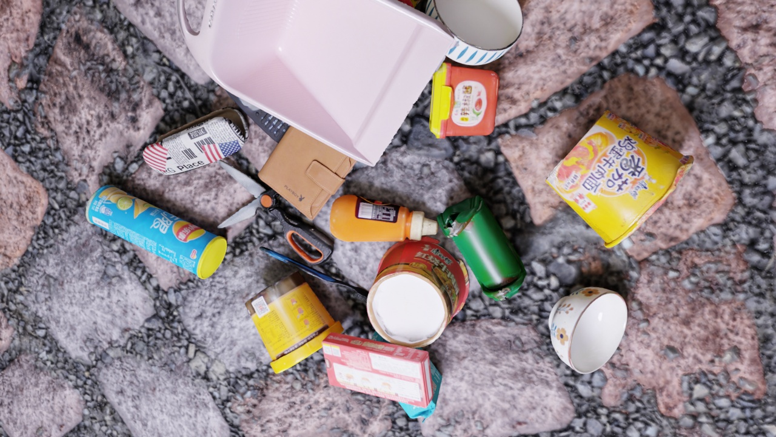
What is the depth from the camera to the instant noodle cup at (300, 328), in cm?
83.0
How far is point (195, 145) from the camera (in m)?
0.775
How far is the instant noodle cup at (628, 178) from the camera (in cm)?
65.3
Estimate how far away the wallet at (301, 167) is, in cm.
77.7
